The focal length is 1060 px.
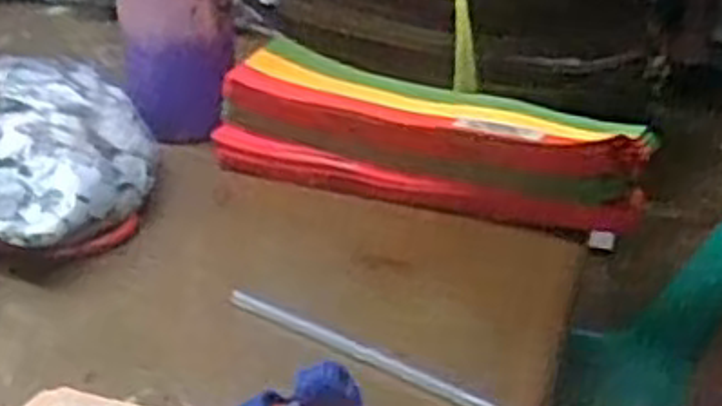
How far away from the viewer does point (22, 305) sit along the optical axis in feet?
2.18

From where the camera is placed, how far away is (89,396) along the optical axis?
0.57 meters

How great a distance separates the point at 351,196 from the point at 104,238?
7.37 inches

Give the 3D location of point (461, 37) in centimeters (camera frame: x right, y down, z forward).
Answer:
(7.7, -12.9, 82.7)

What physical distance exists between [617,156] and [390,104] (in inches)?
7.03

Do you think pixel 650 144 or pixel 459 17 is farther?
pixel 459 17

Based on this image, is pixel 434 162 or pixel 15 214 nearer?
pixel 15 214

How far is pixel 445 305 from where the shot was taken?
2.379 ft

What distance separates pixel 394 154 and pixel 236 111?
0.431 ft

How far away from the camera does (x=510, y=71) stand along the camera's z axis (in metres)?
0.83

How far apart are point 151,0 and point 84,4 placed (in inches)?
14.54

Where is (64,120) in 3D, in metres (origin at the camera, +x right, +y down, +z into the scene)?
(-0.209, -0.058, 0.733)

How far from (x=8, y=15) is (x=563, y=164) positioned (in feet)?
2.38

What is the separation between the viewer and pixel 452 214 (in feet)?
2.51

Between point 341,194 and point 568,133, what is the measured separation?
17.3 centimetres

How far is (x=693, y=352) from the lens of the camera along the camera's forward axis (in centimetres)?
99.1

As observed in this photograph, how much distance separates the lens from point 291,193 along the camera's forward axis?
0.80 meters

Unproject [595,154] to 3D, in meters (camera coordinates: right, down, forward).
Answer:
(0.150, -0.031, 0.691)

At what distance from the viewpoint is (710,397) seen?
40.17 inches

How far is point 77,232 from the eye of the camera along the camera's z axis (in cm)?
70.4
